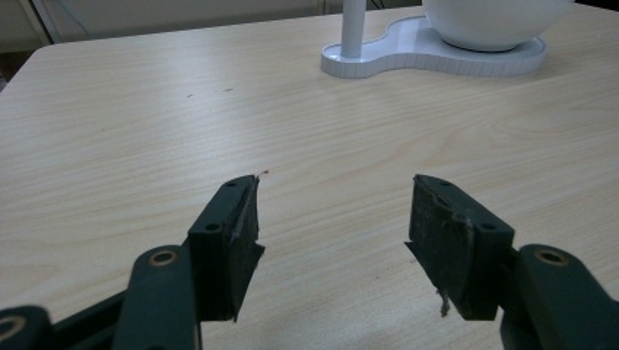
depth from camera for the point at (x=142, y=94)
The distance from the camera to the point at (x=142, y=94) is 0.273 m.

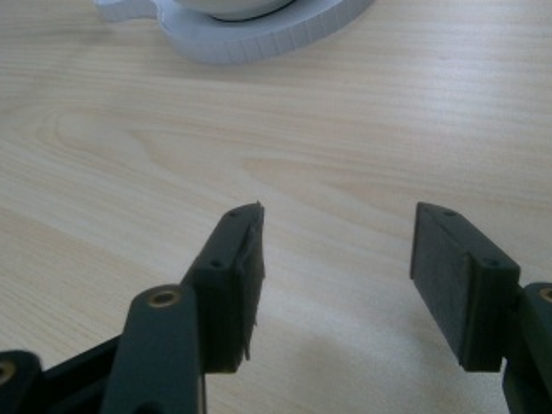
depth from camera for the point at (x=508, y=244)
The distance from the camera to the point at (x=508, y=244) is 0.123 m.

